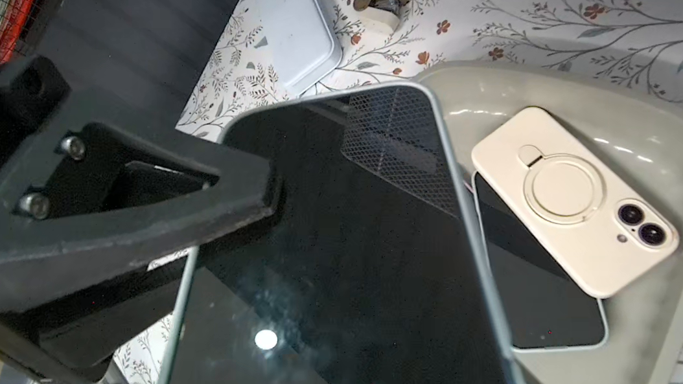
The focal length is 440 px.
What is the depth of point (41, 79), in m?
0.141
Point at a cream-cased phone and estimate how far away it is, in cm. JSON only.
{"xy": [583, 212], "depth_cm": 33.9}
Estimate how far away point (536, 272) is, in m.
0.347
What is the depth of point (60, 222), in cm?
11.1
